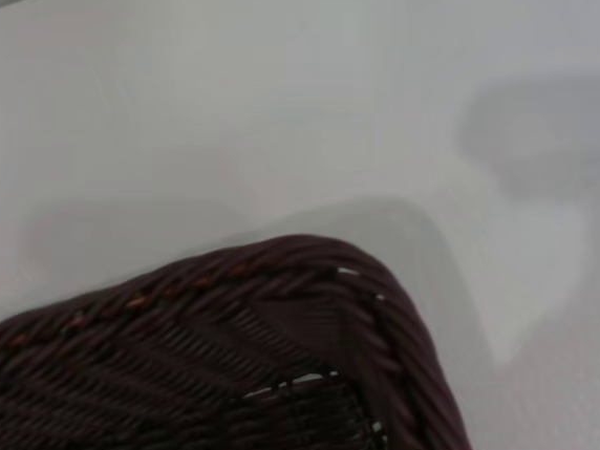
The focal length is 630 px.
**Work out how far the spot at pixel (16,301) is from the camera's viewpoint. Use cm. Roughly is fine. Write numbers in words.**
Thirty-six centimetres

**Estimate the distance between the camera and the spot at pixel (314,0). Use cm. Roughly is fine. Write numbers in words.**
Thirty-six centimetres

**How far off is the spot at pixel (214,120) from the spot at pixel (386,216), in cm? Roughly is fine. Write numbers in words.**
Eleven centimetres

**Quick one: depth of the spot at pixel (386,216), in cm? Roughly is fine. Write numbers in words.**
Thirty-two centimetres

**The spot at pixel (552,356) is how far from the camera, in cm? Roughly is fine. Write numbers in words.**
Twenty-eight centimetres

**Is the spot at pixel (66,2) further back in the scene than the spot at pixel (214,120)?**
Yes

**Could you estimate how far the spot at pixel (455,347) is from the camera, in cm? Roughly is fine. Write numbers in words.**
Twenty-nine centimetres

